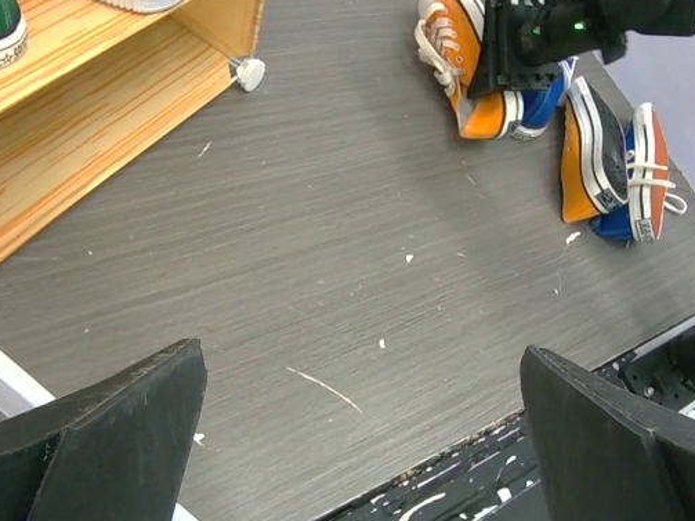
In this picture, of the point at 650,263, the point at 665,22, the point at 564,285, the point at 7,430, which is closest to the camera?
the point at 7,430

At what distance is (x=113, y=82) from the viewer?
559mm

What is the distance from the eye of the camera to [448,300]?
571 mm

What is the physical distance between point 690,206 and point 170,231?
718 millimetres

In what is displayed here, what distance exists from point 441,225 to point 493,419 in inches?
8.69

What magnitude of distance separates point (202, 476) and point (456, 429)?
23.3cm

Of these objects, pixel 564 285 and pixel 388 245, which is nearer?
pixel 388 245

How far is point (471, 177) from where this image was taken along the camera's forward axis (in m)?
0.67

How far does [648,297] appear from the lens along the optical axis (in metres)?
0.66

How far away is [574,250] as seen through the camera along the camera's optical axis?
661mm

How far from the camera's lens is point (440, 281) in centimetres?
57.9

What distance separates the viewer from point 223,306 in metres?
0.50

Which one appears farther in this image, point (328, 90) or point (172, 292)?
point (328, 90)

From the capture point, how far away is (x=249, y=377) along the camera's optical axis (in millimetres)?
471

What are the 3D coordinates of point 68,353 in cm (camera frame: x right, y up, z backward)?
(-22.4, -7.5, -43.9)

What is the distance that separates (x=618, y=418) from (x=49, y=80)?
16.05 inches

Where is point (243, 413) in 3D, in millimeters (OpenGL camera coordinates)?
(-87, -130, -455)

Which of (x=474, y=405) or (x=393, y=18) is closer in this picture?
(x=474, y=405)

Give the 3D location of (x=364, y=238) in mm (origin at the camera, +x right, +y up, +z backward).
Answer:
(18, 23, -577)

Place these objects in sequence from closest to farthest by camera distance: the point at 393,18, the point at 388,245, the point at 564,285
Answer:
the point at 388,245, the point at 564,285, the point at 393,18

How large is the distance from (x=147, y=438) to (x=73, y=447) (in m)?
0.03

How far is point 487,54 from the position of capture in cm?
60.2

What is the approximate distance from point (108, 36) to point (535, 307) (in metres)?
0.48
